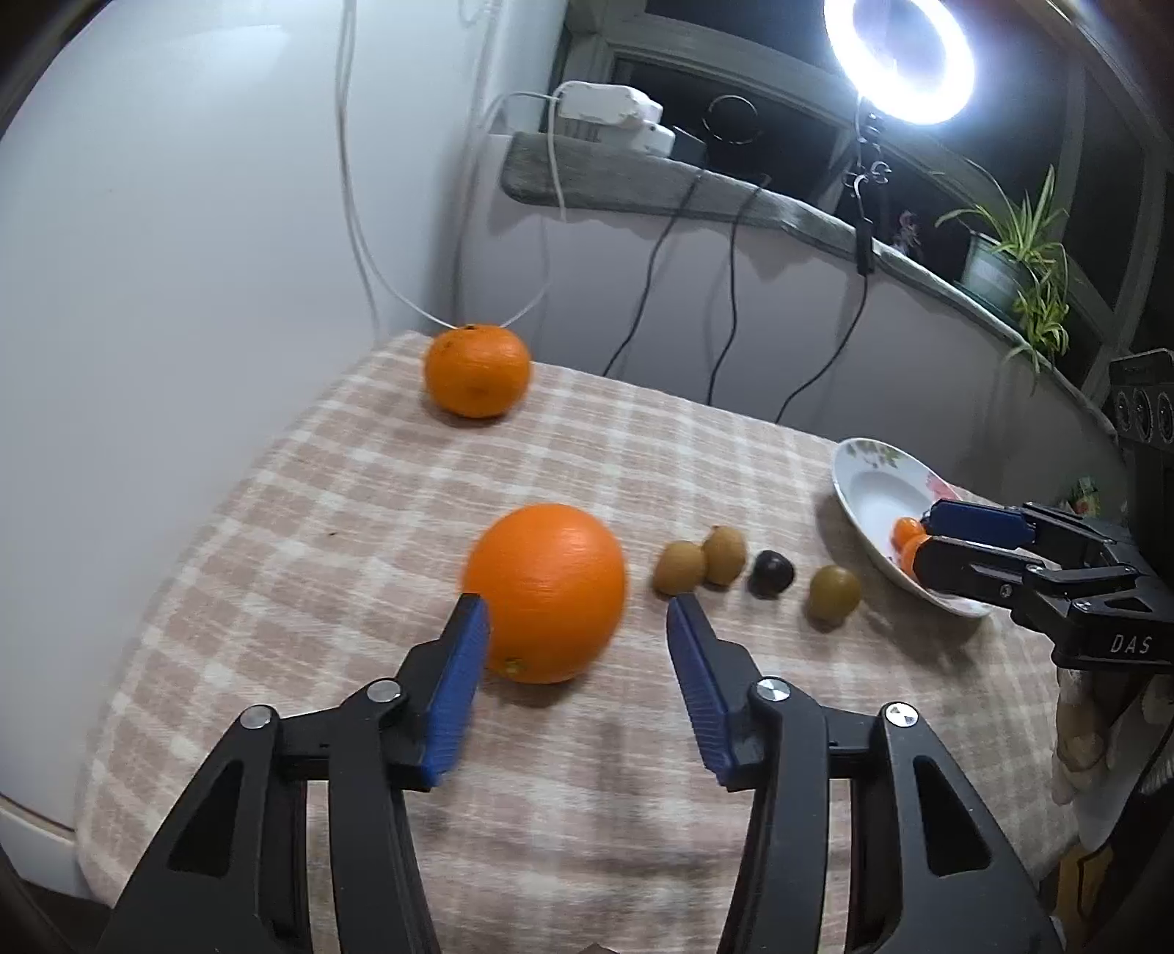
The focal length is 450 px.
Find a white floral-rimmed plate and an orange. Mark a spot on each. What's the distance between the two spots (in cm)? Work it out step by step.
White floral-rimmed plate: pixel (882, 485), depth ≈ 31.3 cm
Orange: pixel (548, 571), depth ≈ 14.9 cm
Offset across the image ≈ 26.3 cm
Depth offset = 31.3 - 14.9 = 16.4 cm
Total distance = sqrt(offset across the image^2 + depth offset^2) = sqrt(26.3^2 + 16.4^2) = 31.0 cm
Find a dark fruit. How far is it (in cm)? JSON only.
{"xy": [772, 574], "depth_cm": 22.1}
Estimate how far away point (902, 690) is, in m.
0.188
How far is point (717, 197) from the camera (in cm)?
39.1
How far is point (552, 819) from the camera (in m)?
0.129
